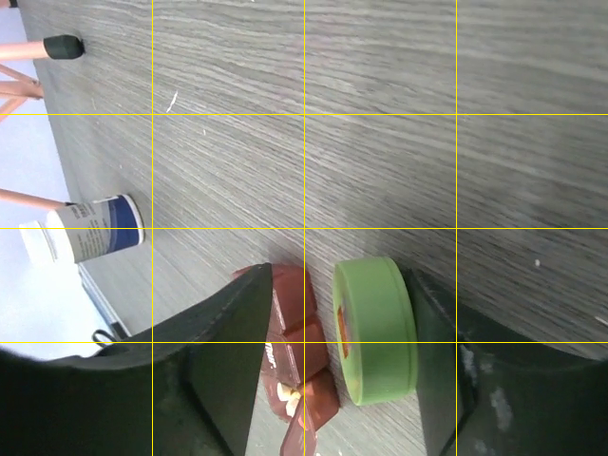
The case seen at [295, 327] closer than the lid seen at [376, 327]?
no
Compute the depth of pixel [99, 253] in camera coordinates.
387 mm
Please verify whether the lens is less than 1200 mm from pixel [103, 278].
yes
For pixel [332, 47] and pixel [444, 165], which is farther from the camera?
pixel [332, 47]
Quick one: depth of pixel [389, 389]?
125 mm
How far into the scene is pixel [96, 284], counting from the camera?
712 mm
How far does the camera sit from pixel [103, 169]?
457 mm
